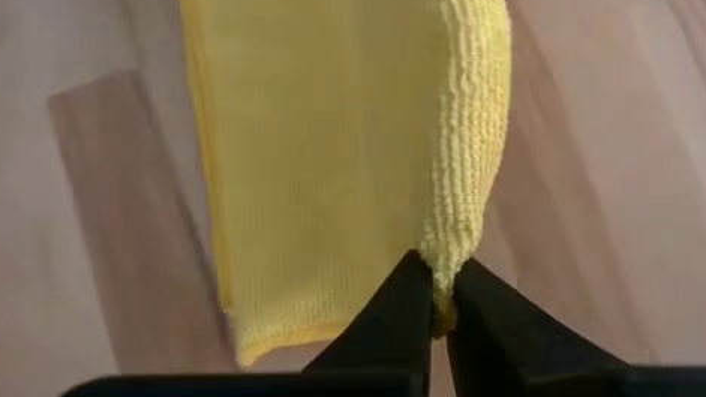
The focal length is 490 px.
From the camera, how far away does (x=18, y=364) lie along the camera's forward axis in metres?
0.19

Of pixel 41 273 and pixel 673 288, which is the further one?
pixel 41 273

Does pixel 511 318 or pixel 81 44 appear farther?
pixel 81 44

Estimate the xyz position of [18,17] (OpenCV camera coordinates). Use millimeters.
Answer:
(-135, -74, 205)

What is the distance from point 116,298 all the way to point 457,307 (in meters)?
0.15

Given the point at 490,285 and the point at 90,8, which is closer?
the point at 490,285

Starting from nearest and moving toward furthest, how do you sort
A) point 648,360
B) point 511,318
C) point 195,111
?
point 511,318
point 648,360
point 195,111

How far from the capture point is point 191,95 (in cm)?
19.1

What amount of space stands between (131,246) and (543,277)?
150 mm

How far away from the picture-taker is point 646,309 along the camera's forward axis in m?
0.16

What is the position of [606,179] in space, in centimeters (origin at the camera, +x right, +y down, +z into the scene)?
(9.1, -0.7, 16.6)

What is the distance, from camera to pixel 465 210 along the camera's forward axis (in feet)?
0.33

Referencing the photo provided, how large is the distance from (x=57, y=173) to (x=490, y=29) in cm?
17.1

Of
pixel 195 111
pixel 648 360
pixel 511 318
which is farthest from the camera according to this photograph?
pixel 195 111

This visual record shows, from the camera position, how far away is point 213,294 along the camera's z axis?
0.592ft

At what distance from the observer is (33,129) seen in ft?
0.65

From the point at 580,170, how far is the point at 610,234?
2.5cm

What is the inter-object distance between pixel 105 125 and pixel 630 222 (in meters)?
0.20

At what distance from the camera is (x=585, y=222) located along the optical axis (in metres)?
0.17

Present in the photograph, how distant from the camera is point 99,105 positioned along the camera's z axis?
0.642ft

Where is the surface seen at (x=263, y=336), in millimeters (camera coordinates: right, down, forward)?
(-29, 46, 165)

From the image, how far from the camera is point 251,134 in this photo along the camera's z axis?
0.553 feet

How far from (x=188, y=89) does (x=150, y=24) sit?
32 millimetres
